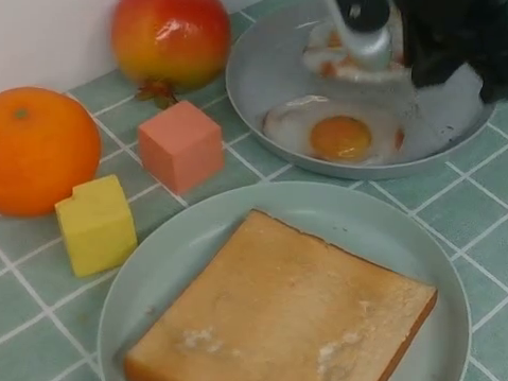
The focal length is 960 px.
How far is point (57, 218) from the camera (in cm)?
52.3
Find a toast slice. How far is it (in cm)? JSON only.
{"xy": [273, 348], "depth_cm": 47.3}
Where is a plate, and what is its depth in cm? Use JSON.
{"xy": [344, 215], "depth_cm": 58.3}
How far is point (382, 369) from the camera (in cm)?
46.7
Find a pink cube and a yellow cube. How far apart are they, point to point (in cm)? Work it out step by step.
Pink cube: at (178, 134), depth ≈ 57.5 cm
Yellow cube: at (93, 210), depth ≈ 52.3 cm
Difference across the image ≈ 5.2 cm
Depth difference = 57.5 − 52.3 = 5.2 cm
Total distance = √(difference across the image² + depth difference²) = √(5.2² + 5.2²) = 7.4 cm
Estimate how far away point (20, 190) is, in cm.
53.5
